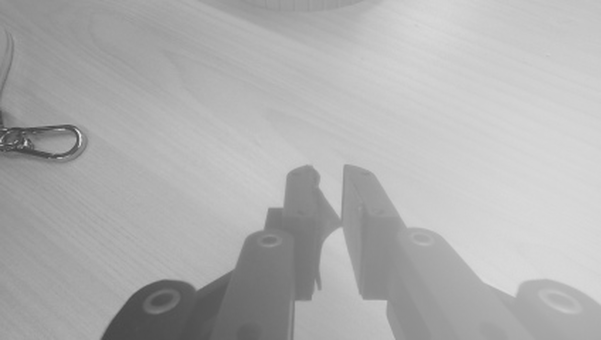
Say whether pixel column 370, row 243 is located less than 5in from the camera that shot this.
Yes.
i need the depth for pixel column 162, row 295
2.3in.
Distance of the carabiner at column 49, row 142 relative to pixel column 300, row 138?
5.7in.
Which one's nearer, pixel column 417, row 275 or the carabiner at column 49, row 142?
Pixel column 417, row 275.
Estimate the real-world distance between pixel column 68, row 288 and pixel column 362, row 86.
7.2in.
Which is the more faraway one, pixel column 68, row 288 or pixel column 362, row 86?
Pixel column 362, row 86.
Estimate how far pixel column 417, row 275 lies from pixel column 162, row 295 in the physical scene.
2.0in.
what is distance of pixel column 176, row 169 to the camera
6.5in.
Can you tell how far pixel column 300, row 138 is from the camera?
6.7in.
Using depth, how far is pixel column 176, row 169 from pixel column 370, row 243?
4.8in.
